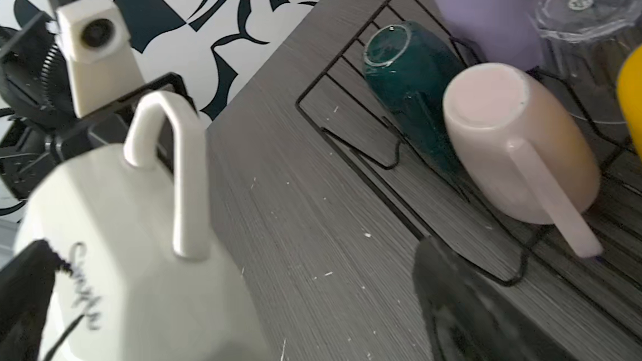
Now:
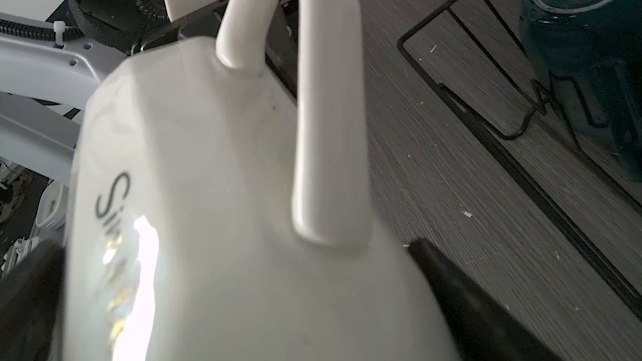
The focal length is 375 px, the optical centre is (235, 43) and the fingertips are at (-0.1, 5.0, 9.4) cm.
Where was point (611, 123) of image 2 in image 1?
[423, 136]
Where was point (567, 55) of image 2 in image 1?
[389, 93]
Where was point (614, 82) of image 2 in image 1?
[418, 107]
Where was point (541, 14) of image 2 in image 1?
[369, 68]
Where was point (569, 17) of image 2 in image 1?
[382, 68]
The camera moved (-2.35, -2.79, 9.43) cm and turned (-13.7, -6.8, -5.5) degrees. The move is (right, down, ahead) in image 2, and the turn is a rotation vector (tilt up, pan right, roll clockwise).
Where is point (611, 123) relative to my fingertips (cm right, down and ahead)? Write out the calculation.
Match in image 1: (423, 136)
Lens distortion: small
Without the rotation = (423, 136) rotated by (13.7, 6.8, 5.5) degrees = (468, 68)
Disparity in x = 468 - 611 = -143 px
Pixels from centre = 468 - 235 = 233 px
Depth = (focal length * move right - pixels from centre * move ahead) / disparity = (375 * (-2.35) - 233 * 9.43) / (-143) = (-881.25 - 2197.19) / (-143) = -3078.44 / (-143) = 21.5 cm
Right of the camera ≈ 21.7 cm
Down from the camera ≈ 4.3 cm
From the fingertips = (right, down, depth) - fingertips = (21.7, 4.3, 21.5) - (-0.1, 5.0, 9.4) = (21.8, -0.7, 12.1) cm
Would closing now pinch that exact spot? no
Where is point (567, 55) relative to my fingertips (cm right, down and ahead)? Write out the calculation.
Match in image 1: (389, 93)
Lens distortion: small
Without the rotation = (389, 93) rotated by (13.7, 6.8, 5.5) degrees = (441, 21)
Disparity in x = 441 - 567 = -126 px
Pixels from centre = 441 - 235 = 206 px
Depth = (focal length * move right - pixels from centre * move ahead) / disparity = (375 * (-2.35) - 206 * 9.43) / (-126) = (-881.25 - 1942.58) / (-126) = -2823.83 / (-126) = 22.4 cm
Right of the camera ≈ 20.0 cm
Down from the camera ≈ 0.7 cm
From the fingertips = (right, down, depth) - fingertips = (20.0, 0.7, 22.4) - (-0.1, 5.0, 9.4) = (20.1, -4.3, 13.0) cm
Would closing now pinch that exact spot? no
